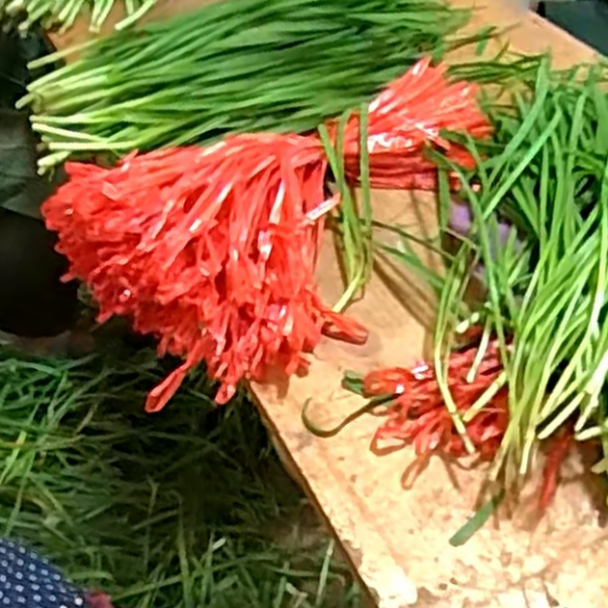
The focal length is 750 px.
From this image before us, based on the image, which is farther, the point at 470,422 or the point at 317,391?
the point at 317,391

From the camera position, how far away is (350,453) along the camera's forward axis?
0.447 meters

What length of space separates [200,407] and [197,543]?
18.4cm

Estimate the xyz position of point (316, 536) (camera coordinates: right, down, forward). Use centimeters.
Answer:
(1.6, 32.4, 106.3)

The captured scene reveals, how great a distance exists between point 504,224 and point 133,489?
63.7cm

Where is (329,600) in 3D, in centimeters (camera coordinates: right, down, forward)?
(3.2, 39.2, 100.9)

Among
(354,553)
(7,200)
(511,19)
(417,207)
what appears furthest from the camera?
(7,200)

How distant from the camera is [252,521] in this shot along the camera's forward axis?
3.442ft

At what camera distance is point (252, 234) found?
500 millimetres

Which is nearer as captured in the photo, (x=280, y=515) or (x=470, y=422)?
(x=470, y=422)

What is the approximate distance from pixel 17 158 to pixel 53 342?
40.5 centimetres

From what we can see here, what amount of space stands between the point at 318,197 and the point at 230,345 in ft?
0.488

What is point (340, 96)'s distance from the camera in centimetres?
64.0

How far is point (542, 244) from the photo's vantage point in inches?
18.40

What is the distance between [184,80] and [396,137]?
20.1 cm

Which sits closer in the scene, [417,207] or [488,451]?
[488,451]

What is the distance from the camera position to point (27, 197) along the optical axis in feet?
2.958

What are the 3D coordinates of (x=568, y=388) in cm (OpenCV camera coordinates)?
(13.8, 4.4, 40.1)

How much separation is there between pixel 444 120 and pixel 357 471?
0.299m

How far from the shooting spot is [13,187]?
2.918 ft

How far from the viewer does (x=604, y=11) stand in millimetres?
2023

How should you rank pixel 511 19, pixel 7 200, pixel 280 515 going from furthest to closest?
1. pixel 280 515
2. pixel 7 200
3. pixel 511 19

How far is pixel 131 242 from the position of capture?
0.490 m
